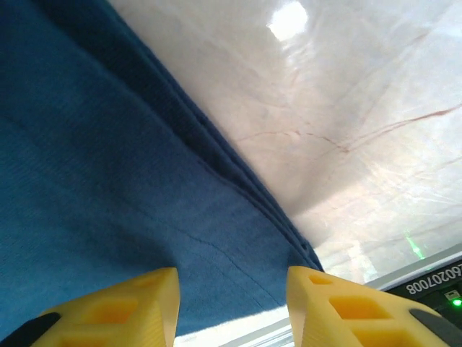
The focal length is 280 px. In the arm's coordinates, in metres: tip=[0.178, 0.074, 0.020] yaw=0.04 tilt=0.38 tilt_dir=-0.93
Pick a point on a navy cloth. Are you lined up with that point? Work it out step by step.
Navy cloth: pixel (123, 184)
Where the gripper would land: (230, 274)
Error right in the picture ≈ -0.022 m
Error up in the picture ≈ 0.046 m
Picture right, in the arm's axes = (cos(yaw), sin(yaw)) = (cos(0.04), sin(0.04)) = (0.999, 0.040)
Picture up, in the arm's axes = (-sin(yaw), cos(yaw)) = (-0.040, 0.999)
Move = error right · picture right + error up · picture up = -0.022 · (0.999, 0.040) + 0.046 · (-0.040, 0.999) = (-0.024, 0.045) m
Goal = tip + move = (0.178, 0.074) + (-0.024, 0.045) = (0.154, 0.119) m
Length of the move = √((-0.024)² + 0.045²) = 0.051 m
Lined up (within 0.02 m)? 0.051 ≥ 0.02, so no
